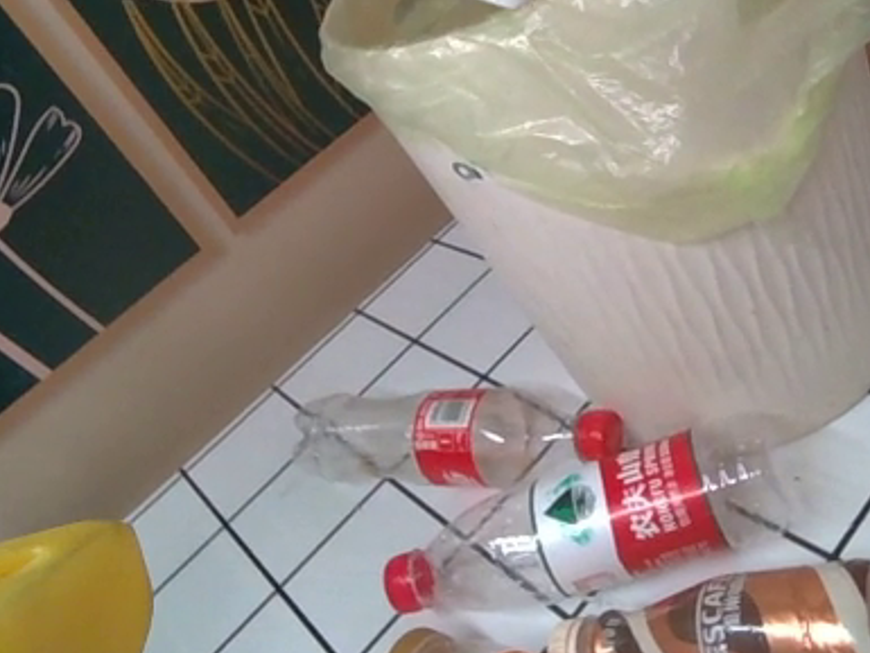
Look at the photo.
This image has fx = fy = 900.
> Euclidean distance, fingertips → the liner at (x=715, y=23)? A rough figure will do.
Around 27 cm to the liner at (x=715, y=23).
